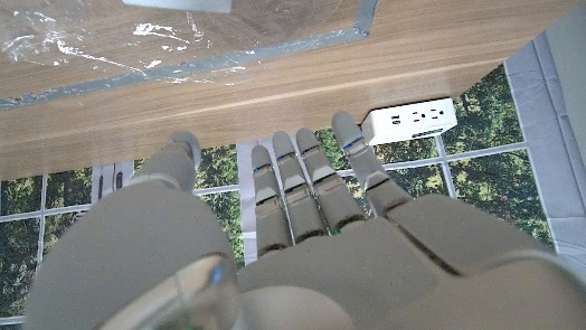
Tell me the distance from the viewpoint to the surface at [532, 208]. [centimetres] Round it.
about 46 cm
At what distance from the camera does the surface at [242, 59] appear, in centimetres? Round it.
about 26 cm
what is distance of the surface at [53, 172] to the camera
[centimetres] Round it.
about 52 cm
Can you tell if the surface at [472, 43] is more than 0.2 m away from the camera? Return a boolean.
true
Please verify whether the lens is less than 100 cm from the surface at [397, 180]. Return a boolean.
true
